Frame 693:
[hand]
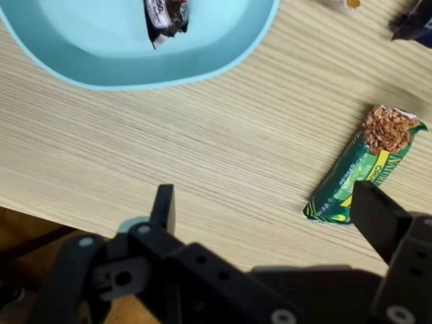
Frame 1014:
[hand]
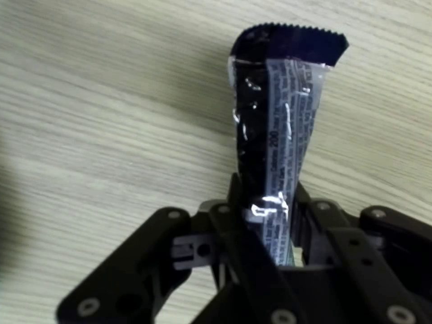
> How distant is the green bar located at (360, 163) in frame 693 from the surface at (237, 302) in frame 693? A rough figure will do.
Approximately 25 centimeters
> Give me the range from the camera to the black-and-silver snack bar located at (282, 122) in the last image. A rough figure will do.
Approximately 13 centimeters
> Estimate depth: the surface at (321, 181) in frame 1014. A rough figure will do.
Approximately 21 centimeters
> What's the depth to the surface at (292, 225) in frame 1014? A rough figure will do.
Approximately 15 centimeters
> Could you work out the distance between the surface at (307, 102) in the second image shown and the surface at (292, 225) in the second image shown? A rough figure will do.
Approximately 5 centimeters
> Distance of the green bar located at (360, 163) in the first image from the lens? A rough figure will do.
Approximately 29 centimeters
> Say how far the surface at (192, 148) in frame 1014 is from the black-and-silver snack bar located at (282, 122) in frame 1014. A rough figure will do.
Approximately 7 centimeters
